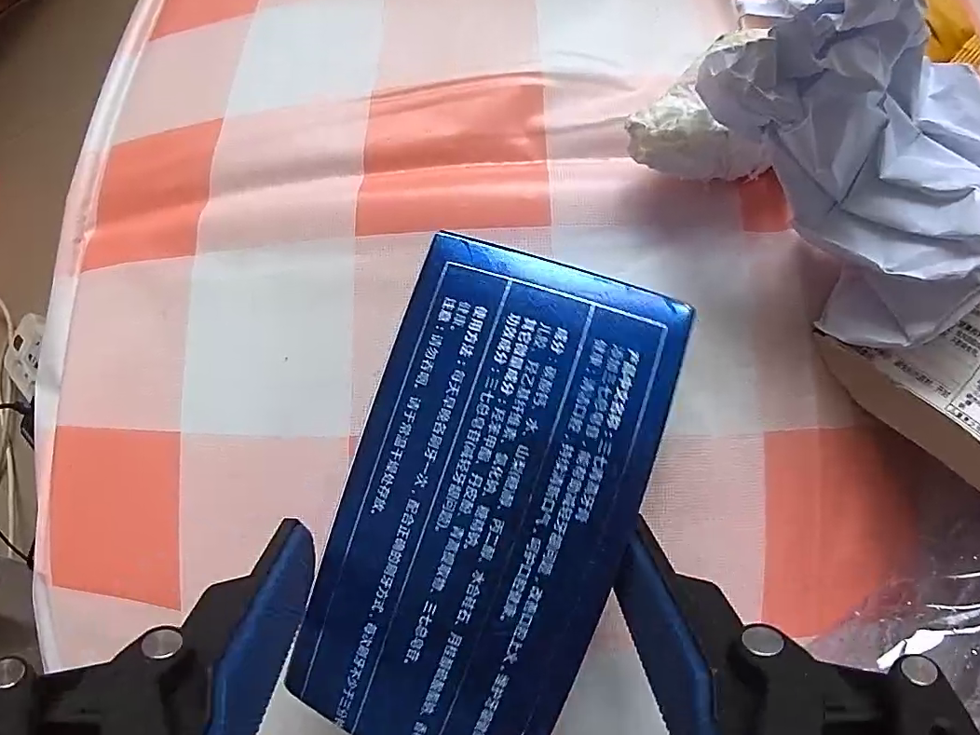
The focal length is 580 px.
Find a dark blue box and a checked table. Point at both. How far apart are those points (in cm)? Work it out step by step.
Dark blue box: pixel (501, 477), depth ≈ 10.5 cm
Checked table: pixel (325, 78), depth ≈ 17.3 cm
Gap across the image ≈ 13.4 cm
Depth gap = 17.3 − 10.5 = 6.8 cm
Distance = √(gap across the image² + depth gap²) = √(13.4² + 6.8²) = 15.0 cm
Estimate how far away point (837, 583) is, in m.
0.126
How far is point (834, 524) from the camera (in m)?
0.128
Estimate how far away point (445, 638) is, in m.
0.102
